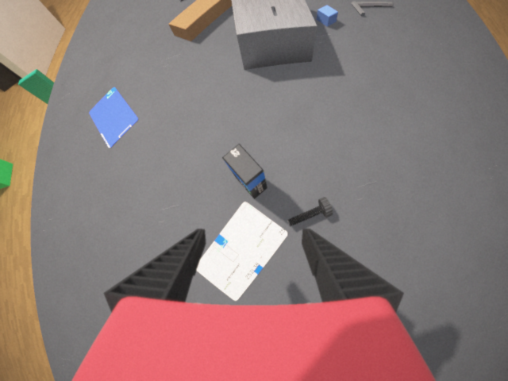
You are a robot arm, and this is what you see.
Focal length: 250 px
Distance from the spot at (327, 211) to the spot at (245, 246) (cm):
8.5 centimeters
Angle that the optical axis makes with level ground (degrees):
77 deg
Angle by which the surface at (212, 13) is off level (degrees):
89 deg
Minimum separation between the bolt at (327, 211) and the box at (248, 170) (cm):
3.7 centimeters
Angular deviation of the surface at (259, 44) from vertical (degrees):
0 deg
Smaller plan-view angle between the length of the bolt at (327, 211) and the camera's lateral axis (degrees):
22 deg
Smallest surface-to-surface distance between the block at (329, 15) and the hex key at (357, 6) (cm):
4.7 centimeters
